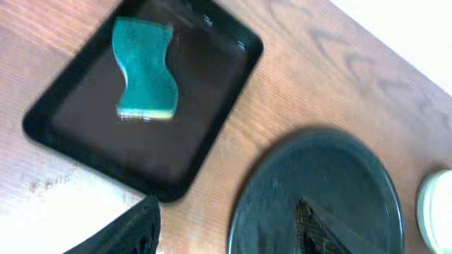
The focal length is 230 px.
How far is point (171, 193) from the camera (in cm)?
29.9
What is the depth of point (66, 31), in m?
0.28
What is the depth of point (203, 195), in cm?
32.1
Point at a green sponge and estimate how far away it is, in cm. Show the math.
Pixel: (142, 37)
Edges: (142, 20), (148, 118)
Span in the image = sqrt((148 - 142)^2 + (118 - 20)^2) = 98 px
Real span ≈ 12.2 cm
Distance = focal length * real span / span in the image = 230 * 12.2 / 98 = 28.6 cm
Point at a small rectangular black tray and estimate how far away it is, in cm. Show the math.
Pixel: (150, 154)
Edges: (82, 49), (222, 124)
Span in the image = sqrt((222 - 82)^2 + (124 - 49)^2) = 159 px
Real span ≈ 18.8 cm
Distance = focal length * real span / span in the image = 230 * 18.8 / 159 = 27.2 cm
